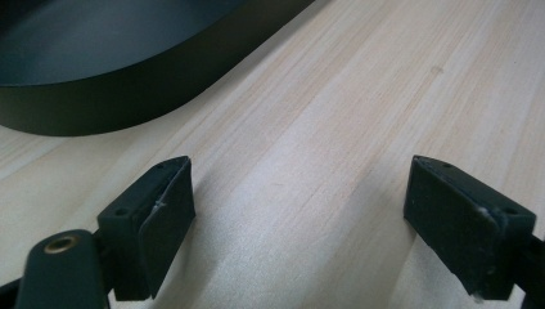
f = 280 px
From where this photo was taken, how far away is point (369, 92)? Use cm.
13.0 cm.
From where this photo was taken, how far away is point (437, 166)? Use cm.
7.8 cm.
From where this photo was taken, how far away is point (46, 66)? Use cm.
13.8 cm.
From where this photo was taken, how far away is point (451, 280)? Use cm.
9.1 cm.
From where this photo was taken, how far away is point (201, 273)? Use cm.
9.2 cm.
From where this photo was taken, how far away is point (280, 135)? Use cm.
11.8 cm.
